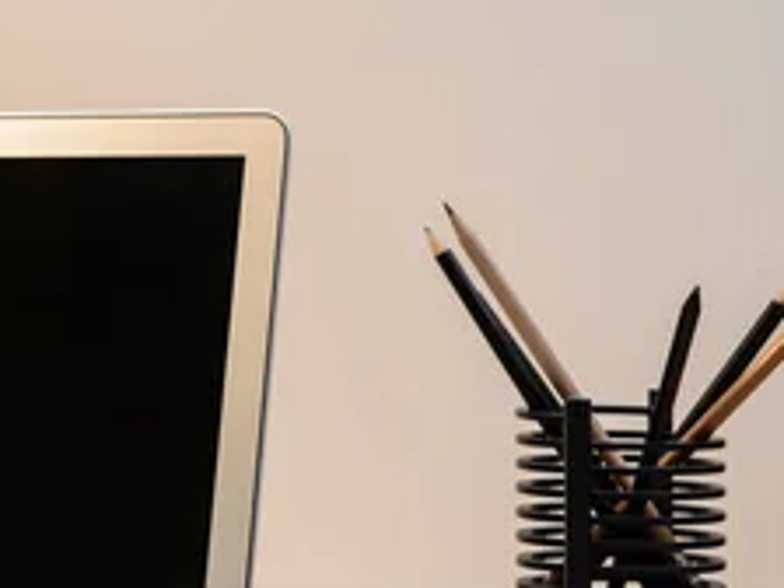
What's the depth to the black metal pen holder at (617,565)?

5.4 ft

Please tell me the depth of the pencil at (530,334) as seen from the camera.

5.6 ft

